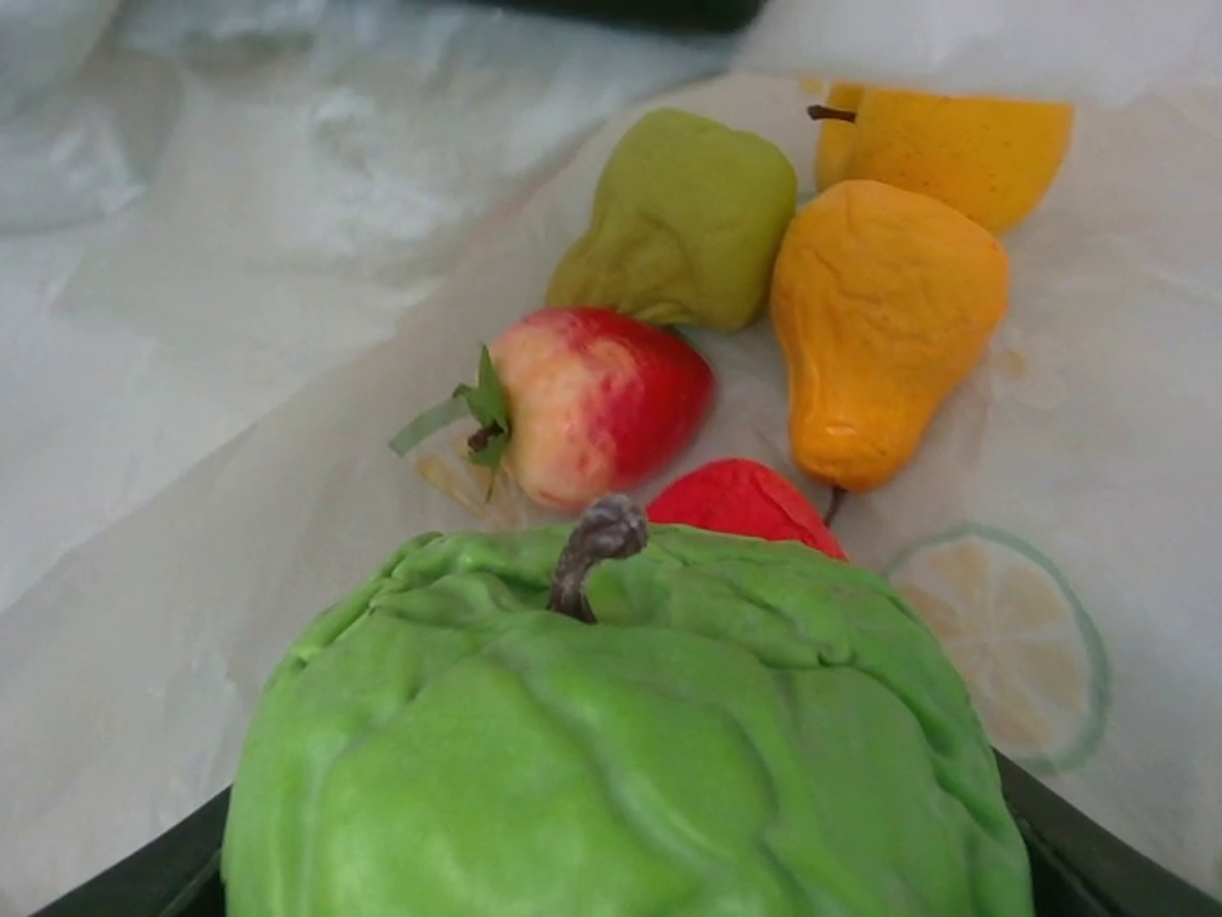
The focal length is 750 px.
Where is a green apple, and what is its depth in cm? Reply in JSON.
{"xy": [611, 765], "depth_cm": 5.6}
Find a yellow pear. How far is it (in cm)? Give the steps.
Location: (955, 155)
Edges: (817, 146), (1059, 171)
Span in the image = √((1059 − 817)² + (171 − 146)²) = 243 px
True span ≈ 7.5 cm
Depth = focal length × true span / span in the image = 750 × 7.5 / 243 = 23.1 cm
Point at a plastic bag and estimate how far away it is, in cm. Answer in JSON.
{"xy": [212, 440], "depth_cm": 26.4}
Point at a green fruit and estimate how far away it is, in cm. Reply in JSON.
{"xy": [688, 220], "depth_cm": 22.0}
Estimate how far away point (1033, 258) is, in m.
0.27
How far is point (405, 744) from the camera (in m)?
0.06
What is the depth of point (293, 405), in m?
0.27
